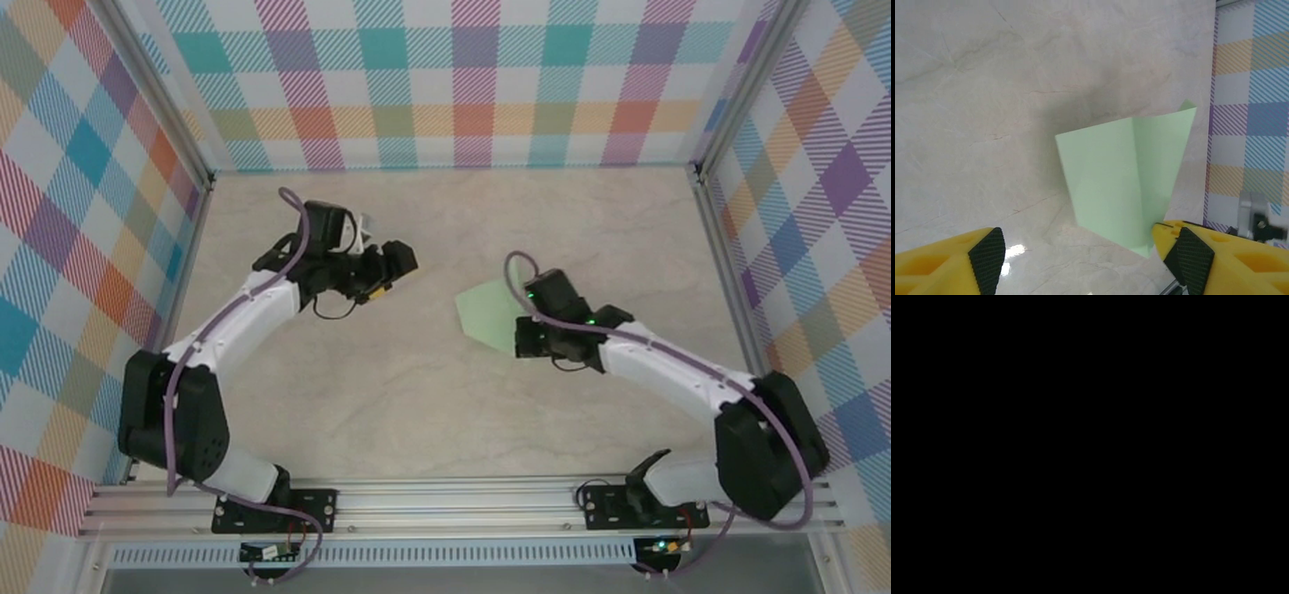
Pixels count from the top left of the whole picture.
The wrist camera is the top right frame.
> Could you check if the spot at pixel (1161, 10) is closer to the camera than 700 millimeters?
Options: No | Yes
Yes
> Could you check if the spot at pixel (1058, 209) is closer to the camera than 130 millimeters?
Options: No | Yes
No
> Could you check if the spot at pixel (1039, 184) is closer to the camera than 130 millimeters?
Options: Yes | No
No
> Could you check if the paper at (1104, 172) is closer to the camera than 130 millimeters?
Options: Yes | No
No
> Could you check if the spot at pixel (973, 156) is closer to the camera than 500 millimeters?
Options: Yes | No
Yes
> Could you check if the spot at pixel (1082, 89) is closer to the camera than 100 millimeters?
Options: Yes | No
No
